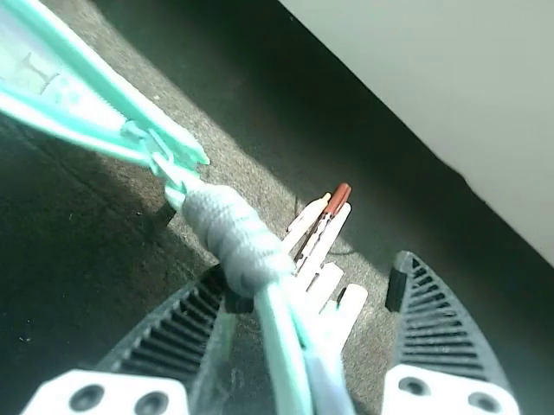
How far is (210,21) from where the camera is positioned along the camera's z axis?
411 millimetres

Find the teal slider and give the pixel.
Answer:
[159,152]

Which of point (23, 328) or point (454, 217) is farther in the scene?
point (454, 217)

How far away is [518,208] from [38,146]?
50.5cm

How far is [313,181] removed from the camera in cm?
40.5

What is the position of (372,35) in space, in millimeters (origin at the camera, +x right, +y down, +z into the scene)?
(89, -180, 407)

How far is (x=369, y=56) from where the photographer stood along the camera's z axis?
428mm

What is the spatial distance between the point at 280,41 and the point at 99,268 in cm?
29.8

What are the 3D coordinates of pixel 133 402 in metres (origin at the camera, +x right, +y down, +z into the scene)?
(-0.027, 0.035, 0.070)

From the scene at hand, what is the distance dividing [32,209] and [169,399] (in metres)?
0.302

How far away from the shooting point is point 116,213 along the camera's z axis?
332 millimetres

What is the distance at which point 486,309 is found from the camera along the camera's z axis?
0.439m

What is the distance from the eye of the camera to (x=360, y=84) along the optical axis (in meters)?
0.458

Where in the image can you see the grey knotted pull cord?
(233,239)

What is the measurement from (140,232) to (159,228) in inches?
0.62

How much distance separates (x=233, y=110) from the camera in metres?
0.394

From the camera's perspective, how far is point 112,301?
0.315 meters

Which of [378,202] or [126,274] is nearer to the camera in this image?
[126,274]

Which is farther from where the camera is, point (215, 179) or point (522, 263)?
point (522, 263)
